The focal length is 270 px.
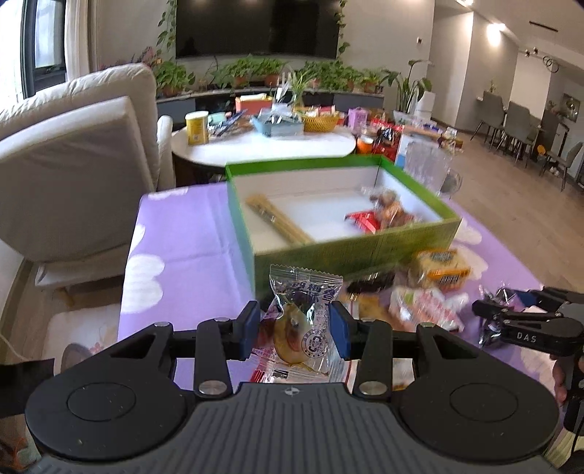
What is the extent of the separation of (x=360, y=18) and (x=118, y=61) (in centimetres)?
242.1

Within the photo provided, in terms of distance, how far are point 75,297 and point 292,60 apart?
2591mm

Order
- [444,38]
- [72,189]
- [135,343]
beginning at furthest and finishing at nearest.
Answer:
[444,38] > [72,189] > [135,343]

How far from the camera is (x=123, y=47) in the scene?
5.037ft

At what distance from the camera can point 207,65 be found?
1.991 m

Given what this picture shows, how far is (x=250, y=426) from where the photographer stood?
4.7cm

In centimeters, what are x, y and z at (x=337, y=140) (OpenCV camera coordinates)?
(18.4, -42.1, 103.5)

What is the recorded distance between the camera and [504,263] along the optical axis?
34.9 centimetres

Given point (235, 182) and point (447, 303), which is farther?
point (235, 182)

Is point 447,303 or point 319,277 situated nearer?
point 319,277

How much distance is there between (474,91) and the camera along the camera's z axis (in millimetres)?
3155

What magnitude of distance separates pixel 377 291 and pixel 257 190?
0.794 feet

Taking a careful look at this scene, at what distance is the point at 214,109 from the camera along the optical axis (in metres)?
2.104

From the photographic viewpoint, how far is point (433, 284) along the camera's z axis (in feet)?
0.928

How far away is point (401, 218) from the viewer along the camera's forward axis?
13.30 inches

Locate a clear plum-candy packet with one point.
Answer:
(305, 325)

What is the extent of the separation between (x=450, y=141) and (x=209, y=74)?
2569 millimetres

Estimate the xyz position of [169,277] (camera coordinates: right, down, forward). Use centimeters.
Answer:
(-14.1, 3.7, 29.2)
